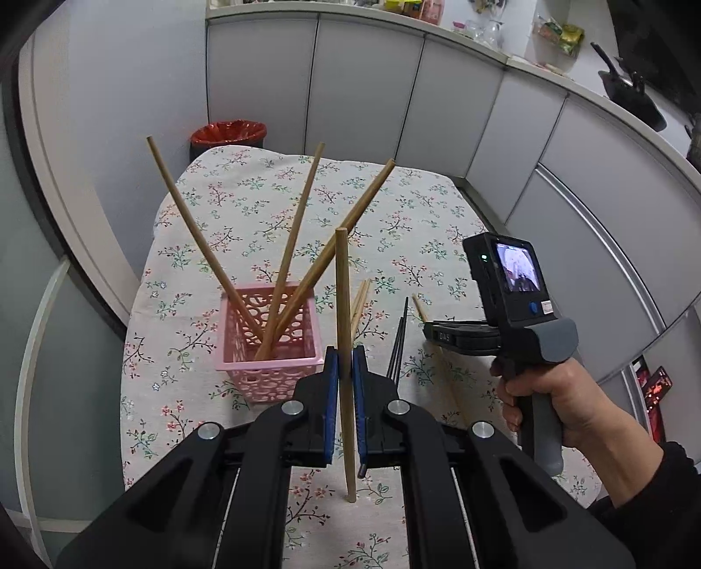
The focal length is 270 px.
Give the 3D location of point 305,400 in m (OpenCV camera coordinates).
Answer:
(-0.014, 0.038, 0.087)

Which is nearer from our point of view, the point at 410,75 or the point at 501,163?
the point at 410,75

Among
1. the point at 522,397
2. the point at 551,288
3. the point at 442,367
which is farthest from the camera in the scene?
the point at 551,288

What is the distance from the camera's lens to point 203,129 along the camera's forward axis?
0.72 meters

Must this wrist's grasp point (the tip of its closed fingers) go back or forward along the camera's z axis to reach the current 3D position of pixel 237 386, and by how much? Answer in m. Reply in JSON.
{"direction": "forward", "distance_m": 0.071}

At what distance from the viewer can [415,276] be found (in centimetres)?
38.4

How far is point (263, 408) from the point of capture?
0.791ft

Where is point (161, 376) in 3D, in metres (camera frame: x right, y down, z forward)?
(-0.203, 0.096, 0.234)

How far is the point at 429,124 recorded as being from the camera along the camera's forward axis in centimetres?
95.9

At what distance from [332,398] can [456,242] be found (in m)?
0.43

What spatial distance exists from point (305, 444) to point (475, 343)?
16.1cm

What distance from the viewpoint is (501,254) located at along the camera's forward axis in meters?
0.19

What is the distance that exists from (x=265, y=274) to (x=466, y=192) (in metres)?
1.26

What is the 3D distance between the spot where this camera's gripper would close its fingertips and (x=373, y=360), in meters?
0.17

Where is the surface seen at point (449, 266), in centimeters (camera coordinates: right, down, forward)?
(16.7, -3.7, 41.0)

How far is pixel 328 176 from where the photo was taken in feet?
1.70

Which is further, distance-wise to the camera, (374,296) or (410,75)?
(410,75)

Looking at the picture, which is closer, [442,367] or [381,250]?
[442,367]

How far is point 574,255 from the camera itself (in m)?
0.63

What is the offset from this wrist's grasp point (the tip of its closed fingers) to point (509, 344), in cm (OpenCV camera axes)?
(11.8, 0.5, 3.6)

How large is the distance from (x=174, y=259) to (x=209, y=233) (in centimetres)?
7.4

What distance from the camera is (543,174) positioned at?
2.330ft

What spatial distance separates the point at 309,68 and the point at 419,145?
57.8 cm

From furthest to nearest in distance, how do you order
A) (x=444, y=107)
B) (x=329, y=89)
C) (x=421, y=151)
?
1. (x=421, y=151)
2. (x=444, y=107)
3. (x=329, y=89)

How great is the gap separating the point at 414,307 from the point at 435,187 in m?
0.35

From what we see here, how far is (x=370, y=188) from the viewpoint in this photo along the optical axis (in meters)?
0.18

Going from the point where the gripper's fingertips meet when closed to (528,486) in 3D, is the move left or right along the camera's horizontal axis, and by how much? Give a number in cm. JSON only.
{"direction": "right", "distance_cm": 4.8}
